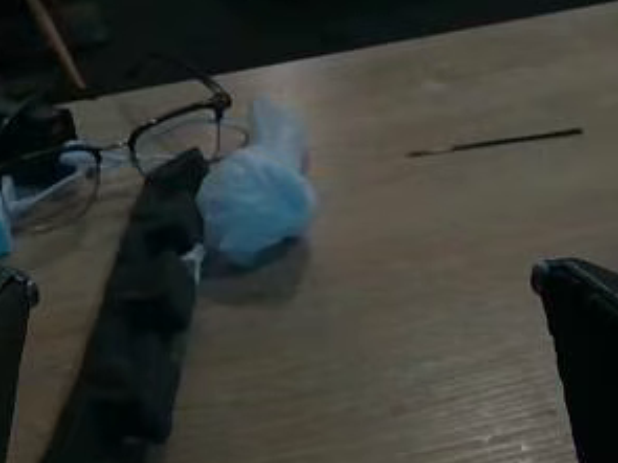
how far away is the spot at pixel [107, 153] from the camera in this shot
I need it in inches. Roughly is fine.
approx. 19 inches
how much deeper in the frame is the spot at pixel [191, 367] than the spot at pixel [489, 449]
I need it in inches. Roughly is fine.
approx. 2 inches
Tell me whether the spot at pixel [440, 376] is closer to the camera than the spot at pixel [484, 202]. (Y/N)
Y
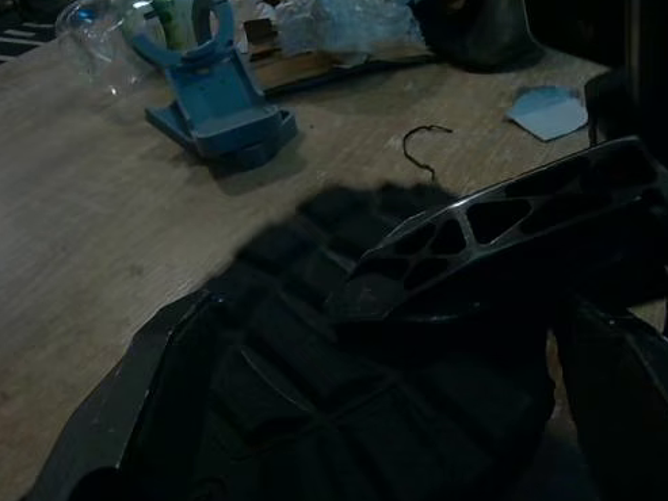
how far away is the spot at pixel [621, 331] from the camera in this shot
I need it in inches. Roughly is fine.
approx. 3 inches
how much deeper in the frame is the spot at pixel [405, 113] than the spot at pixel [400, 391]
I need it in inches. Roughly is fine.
approx. 8 inches
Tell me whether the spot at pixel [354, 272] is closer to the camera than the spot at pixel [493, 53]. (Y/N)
Y
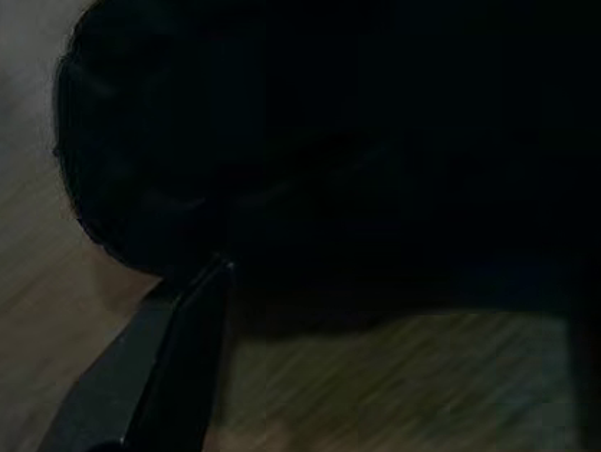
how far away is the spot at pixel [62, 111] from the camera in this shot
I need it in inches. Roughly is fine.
approx. 5 inches
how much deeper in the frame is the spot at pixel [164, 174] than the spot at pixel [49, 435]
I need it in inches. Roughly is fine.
approx. 2 inches
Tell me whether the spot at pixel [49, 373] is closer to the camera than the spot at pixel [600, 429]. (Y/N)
N
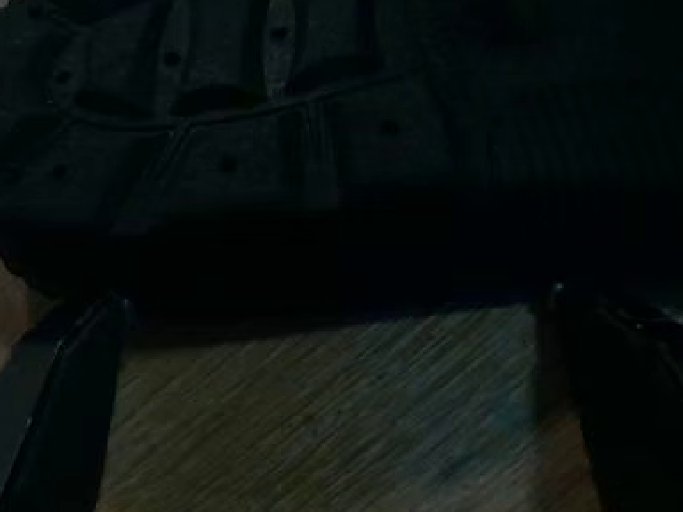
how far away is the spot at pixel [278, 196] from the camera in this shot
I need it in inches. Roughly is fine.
approx. 4 inches
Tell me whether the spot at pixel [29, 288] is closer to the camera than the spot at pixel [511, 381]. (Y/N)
N
